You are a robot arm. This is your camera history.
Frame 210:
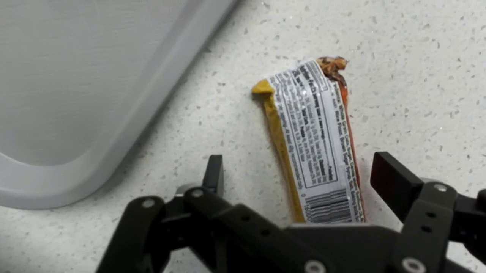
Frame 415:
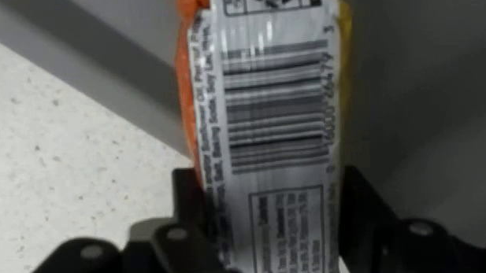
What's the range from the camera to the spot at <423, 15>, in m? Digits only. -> 0.204
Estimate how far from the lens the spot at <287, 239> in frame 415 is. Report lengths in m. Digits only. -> 0.156
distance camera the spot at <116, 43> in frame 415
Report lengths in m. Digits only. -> 0.191
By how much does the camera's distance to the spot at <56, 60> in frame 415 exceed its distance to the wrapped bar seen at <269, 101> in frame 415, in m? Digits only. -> 0.035
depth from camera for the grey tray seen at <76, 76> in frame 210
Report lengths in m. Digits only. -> 0.149
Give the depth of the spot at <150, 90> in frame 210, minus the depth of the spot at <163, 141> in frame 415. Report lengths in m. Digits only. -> -0.058
